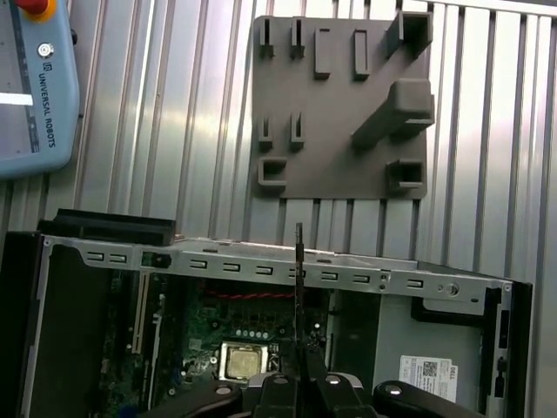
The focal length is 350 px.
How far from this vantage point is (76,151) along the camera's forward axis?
1.298 ft

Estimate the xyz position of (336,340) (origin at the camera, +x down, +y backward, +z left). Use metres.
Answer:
(0.142, -0.384, -0.066)

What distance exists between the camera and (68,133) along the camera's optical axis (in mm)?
355

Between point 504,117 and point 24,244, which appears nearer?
point 24,244

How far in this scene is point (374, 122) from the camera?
0.32 meters

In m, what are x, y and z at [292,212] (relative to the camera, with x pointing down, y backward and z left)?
(-0.002, -0.405, -0.018)

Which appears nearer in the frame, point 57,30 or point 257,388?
point 257,388

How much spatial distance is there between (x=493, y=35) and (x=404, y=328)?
39.6 centimetres

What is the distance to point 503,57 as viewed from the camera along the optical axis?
1.391 ft

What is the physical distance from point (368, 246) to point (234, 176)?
0.18m

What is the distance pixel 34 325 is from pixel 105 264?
0.213ft

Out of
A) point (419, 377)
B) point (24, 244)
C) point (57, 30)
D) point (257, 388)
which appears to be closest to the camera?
point (257, 388)

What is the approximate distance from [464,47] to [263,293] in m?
0.39

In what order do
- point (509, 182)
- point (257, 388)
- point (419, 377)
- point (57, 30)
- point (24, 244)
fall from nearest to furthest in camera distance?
point (257, 388) → point (24, 244) → point (419, 377) → point (57, 30) → point (509, 182)

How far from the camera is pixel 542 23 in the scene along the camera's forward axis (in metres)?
0.43

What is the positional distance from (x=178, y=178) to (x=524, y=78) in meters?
0.44

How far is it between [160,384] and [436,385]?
238mm

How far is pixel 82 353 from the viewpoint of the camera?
0.32 metres

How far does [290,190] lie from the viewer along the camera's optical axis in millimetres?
401

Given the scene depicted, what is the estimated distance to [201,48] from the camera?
1.338 feet

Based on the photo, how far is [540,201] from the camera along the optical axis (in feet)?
1.37

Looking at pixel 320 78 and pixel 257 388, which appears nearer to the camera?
pixel 257 388

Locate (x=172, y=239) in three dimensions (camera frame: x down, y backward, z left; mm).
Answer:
(20, -268, 81)
